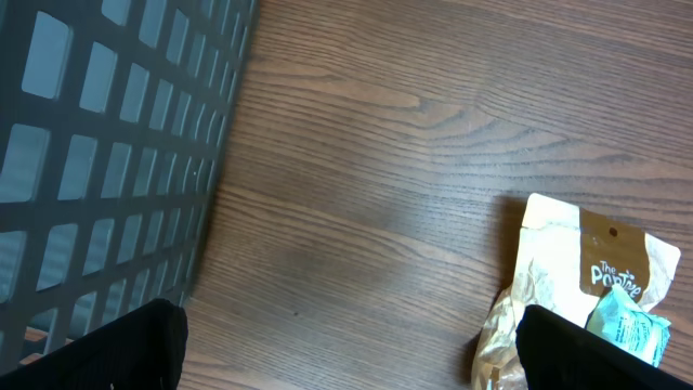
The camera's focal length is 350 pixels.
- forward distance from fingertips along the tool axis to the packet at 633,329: 10.2 cm
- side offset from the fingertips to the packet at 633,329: 19.5 cm right
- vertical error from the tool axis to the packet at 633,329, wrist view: 11.3 cm down
